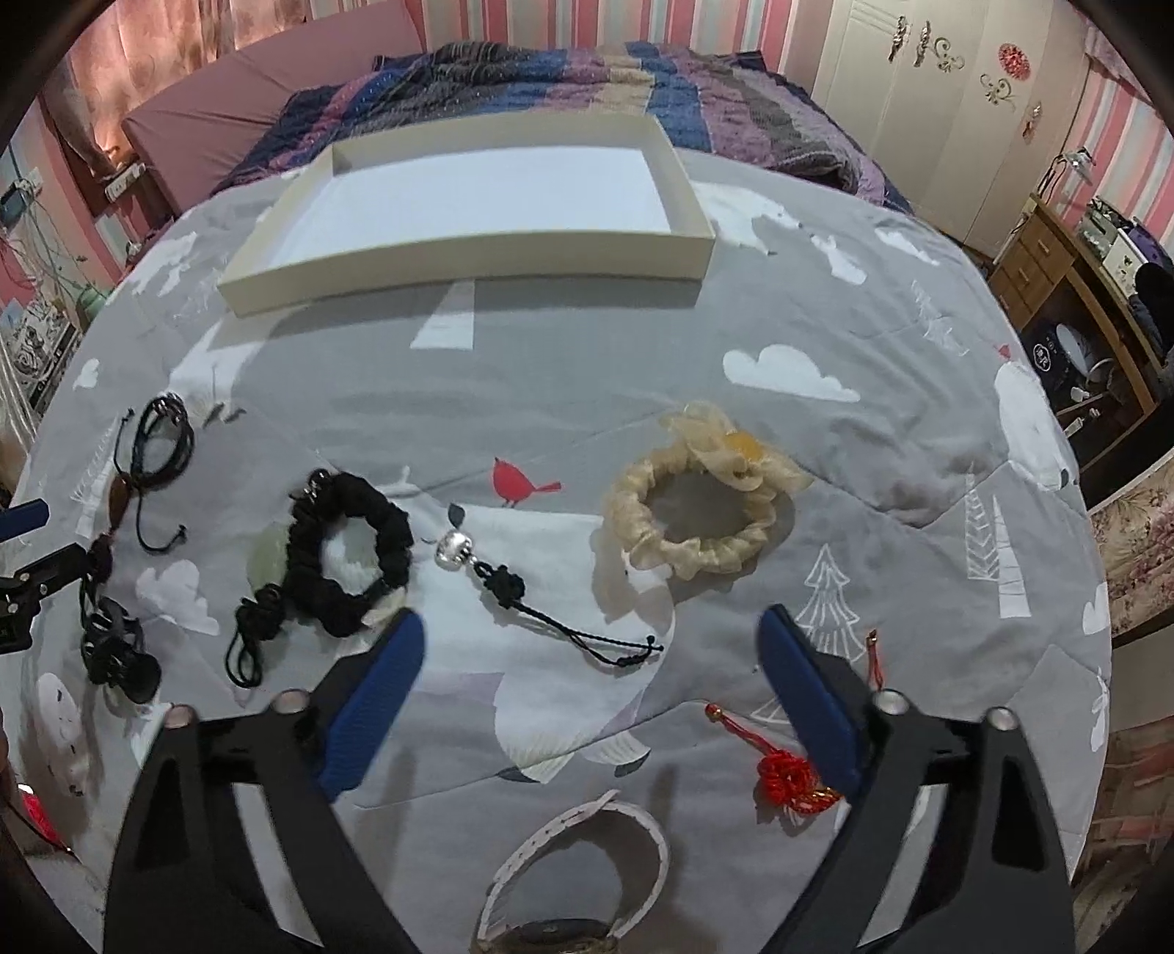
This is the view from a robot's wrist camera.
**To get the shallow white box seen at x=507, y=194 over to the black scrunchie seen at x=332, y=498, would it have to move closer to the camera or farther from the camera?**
closer

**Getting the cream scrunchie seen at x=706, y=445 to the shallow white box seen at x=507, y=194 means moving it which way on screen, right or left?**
left

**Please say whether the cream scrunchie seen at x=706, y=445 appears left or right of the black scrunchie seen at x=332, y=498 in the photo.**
right

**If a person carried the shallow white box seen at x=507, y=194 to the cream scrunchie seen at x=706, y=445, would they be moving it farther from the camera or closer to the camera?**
closer

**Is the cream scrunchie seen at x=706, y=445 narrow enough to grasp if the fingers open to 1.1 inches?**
no

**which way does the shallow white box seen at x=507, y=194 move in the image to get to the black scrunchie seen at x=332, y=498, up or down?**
down

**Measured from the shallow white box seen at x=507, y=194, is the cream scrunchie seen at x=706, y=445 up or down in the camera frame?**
down

